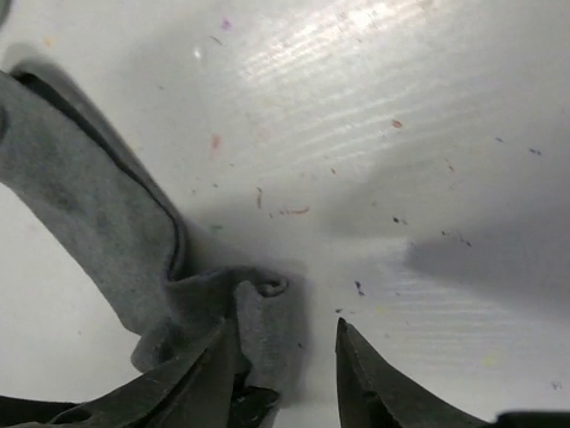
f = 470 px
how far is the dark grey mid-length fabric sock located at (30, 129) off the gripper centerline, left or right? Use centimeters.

Left: 12.2 cm.

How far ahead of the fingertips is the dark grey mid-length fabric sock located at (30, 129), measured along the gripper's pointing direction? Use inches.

4.3 in.

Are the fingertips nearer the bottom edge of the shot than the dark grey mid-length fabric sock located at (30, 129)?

Yes.

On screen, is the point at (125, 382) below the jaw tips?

Yes.

